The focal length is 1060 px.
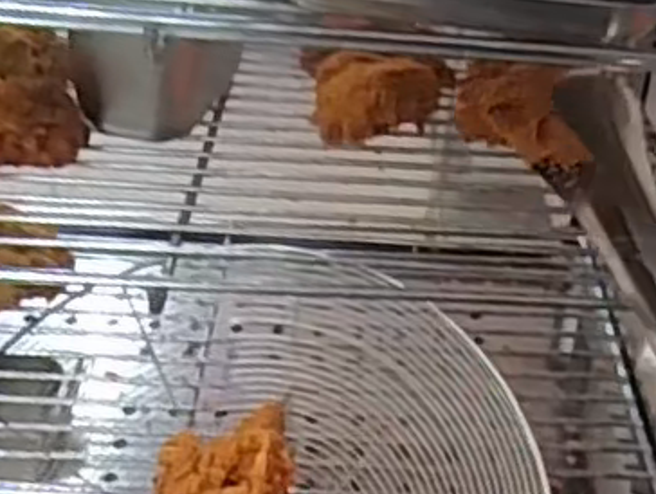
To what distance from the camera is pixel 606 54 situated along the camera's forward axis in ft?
1.559

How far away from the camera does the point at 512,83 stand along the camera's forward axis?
0.556 meters

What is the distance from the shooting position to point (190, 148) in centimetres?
62.5

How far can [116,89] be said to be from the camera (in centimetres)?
60.0

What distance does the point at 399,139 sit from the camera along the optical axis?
642 millimetres

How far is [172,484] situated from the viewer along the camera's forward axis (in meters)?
0.500

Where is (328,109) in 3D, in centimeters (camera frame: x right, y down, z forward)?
(0.1, -8.0, 60.9)

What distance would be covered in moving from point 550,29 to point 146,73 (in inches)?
9.36

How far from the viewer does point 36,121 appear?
0.565 meters

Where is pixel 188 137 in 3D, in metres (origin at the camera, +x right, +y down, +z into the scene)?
(-0.081, -0.065, 0.629)

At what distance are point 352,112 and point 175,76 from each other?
10.0 centimetres

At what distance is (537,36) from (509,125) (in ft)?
0.322

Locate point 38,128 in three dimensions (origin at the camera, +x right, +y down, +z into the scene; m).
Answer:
(-0.150, -0.063, 0.566)

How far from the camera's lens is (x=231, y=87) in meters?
0.711

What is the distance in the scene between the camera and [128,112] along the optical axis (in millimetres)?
608
